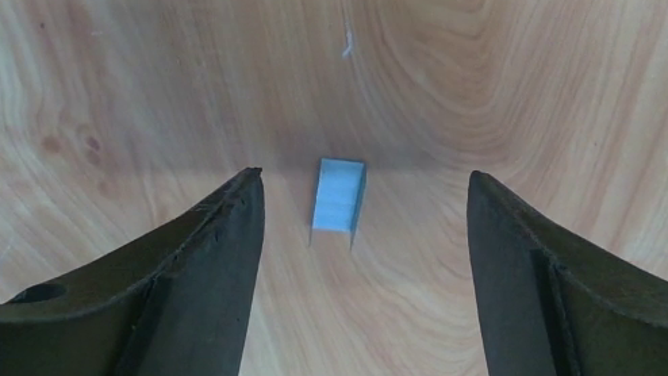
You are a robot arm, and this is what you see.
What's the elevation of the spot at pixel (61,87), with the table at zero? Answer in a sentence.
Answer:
Its height is 0.0 centimeters.
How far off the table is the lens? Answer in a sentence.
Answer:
It's 11.6 centimeters up.
